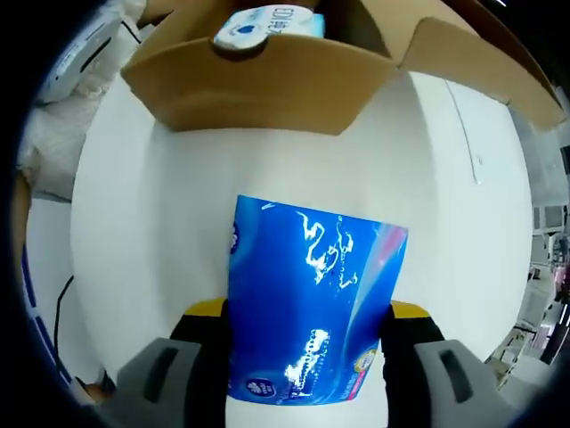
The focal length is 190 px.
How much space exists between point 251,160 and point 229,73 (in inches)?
2.96

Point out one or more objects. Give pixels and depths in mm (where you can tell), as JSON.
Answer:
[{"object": "EDI pack", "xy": [267, 23]}, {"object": "box", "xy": [267, 86], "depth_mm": 84}, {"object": "held pack", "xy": [307, 308], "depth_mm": 80}]

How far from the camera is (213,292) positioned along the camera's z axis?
12.7cm

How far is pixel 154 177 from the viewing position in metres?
0.123

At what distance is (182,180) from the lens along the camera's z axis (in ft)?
0.420

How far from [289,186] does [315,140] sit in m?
0.046

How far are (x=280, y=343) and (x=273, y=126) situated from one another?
145mm

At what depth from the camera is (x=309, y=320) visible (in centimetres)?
7.9

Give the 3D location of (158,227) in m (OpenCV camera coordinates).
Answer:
(-0.118, 0.008, 0.122)

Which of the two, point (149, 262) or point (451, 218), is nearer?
point (149, 262)

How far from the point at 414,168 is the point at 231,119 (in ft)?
0.578

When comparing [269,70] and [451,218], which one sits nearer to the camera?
[269,70]

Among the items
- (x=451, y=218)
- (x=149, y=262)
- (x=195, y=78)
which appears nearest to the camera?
(x=195, y=78)

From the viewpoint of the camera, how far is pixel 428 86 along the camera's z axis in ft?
0.598

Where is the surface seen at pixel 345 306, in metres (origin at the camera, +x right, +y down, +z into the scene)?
(0.022, 0.043, 0.083)

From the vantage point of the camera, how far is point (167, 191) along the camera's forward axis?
0.125 m

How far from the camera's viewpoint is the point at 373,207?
0.152 m

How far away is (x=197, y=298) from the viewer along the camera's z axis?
12.4 centimetres
